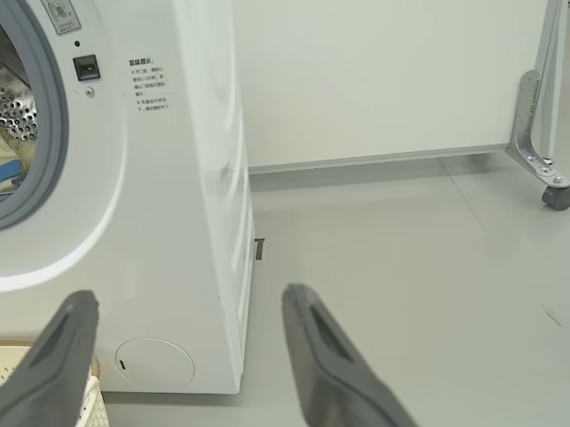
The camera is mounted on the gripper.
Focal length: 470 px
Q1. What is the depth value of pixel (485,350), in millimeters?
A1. 725 millimetres

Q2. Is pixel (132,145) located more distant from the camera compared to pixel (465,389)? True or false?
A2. false

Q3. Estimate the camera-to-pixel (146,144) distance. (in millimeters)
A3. 430 millimetres

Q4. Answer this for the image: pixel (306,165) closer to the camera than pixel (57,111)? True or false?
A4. false

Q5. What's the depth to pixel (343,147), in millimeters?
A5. 1153 millimetres

